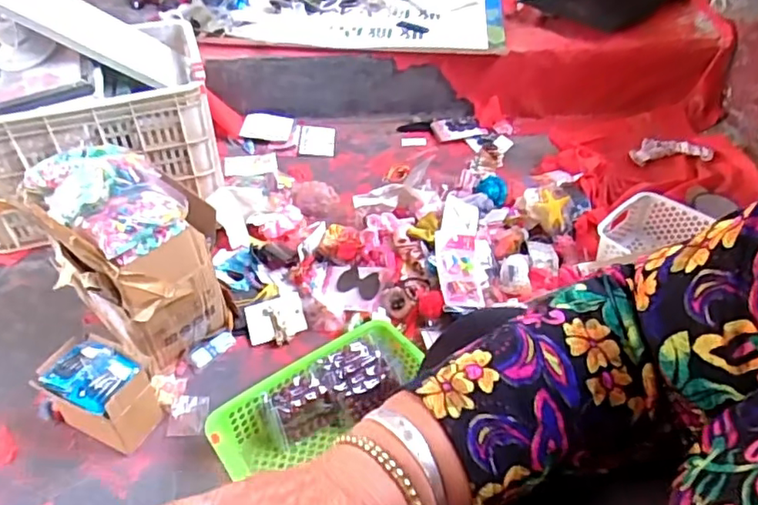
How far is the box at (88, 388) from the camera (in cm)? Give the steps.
Endpoints: (54, 353), (150, 433)
Actual size ≈ 18.9 cm
Size in the image = sqrt((150 - 54)^2 + (433 - 353)^2) = 125 px
Focal length ≈ 580 px
Distance from the camera = focal length * actual size / size in the image = 580 * 18.9 / 125 = 87.7 cm
